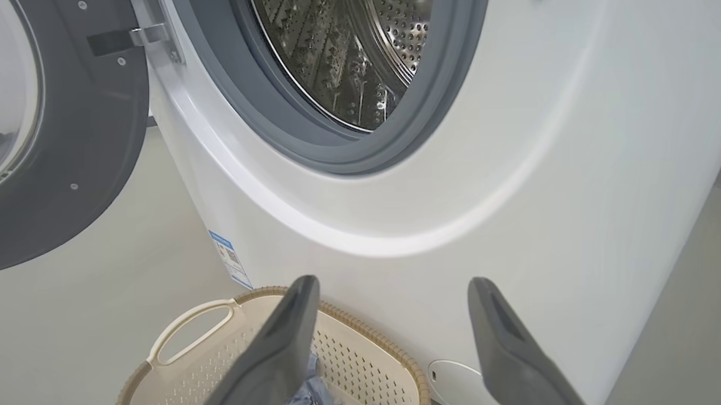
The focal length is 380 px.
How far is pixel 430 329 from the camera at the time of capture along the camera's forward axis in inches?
13.79

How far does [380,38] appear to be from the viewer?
2.190ft

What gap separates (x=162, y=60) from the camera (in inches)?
17.97

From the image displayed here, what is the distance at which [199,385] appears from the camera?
43.7 cm

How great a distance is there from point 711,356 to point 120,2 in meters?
0.800

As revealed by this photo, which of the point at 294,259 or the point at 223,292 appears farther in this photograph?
the point at 223,292

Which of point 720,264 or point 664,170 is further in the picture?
point 720,264

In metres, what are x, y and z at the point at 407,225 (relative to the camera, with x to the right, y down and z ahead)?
(0.040, 0.020, 0.330)

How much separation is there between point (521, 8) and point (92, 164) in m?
0.444

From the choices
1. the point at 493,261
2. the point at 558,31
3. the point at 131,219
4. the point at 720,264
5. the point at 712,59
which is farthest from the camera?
the point at 131,219

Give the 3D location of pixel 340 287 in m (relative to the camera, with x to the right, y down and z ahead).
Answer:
(-0.024, 0.096, 0.425)

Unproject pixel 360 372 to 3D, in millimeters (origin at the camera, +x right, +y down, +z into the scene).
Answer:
(-2, 203, 432)

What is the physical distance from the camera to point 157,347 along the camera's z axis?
0.403 m

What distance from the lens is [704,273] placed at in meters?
0.560

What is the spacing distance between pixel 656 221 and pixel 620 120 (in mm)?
56

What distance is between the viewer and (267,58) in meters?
0.461

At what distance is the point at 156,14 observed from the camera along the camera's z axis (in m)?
0.425

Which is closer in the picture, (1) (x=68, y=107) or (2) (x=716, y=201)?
(1) (x=68, y=107)

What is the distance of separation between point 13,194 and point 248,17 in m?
0.310

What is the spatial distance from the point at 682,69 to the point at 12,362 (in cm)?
89.8

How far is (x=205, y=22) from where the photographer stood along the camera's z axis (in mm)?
406

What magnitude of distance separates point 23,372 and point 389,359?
616mm

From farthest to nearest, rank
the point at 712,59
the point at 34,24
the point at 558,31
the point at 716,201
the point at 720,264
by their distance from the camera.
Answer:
the point at 716,201, the point at 720,264, the point at 34,24, the point at 558,31, the point at 712,59
